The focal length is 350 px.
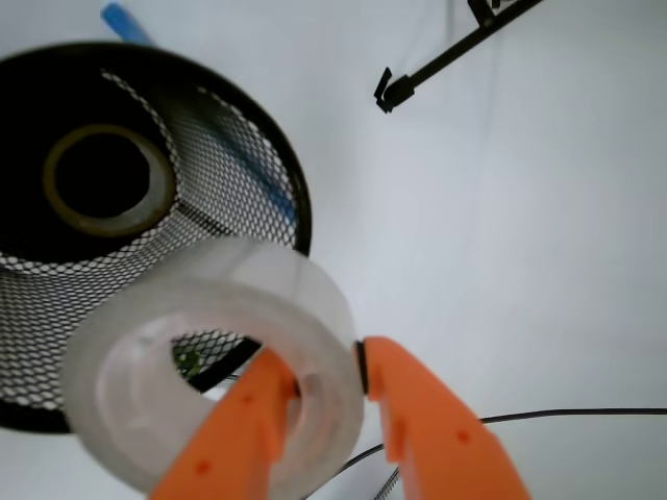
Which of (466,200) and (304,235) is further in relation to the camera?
(466,200)

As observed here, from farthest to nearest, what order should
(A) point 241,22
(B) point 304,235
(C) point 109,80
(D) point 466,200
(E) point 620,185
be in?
(D) point 466,200 > (E) point 620,185 > (A) point 241,22 > (C) point 109,80 > (B) point 304,235

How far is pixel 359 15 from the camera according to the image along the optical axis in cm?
22.6

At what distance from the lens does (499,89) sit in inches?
14.31

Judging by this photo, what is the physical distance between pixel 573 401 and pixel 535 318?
143 millimetres

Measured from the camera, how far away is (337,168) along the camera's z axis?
0.855 ft

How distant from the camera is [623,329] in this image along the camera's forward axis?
0.41 m

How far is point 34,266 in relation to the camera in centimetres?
14.6

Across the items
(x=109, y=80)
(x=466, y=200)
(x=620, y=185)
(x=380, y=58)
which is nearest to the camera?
(x=109, y=80)

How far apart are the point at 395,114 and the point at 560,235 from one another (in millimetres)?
254

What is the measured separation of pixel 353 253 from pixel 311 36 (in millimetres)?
164

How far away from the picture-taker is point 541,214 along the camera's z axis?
0.41m

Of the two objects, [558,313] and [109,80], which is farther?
[558,313]

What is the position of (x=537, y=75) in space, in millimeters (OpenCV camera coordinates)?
(183, -173, 340)

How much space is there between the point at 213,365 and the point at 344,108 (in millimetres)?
195

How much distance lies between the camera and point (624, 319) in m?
0.40

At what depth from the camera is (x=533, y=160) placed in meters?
0.38

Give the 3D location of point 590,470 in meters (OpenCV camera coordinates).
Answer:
(0.382, 0.334, 0.550)

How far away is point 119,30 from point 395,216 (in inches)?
9.61

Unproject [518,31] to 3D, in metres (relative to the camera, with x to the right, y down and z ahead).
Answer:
(0.161, -0.209, 0.331)

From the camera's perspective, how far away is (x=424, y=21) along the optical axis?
27.1cm

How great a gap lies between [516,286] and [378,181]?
279 millimetres

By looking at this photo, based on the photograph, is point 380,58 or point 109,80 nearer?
point 109,80
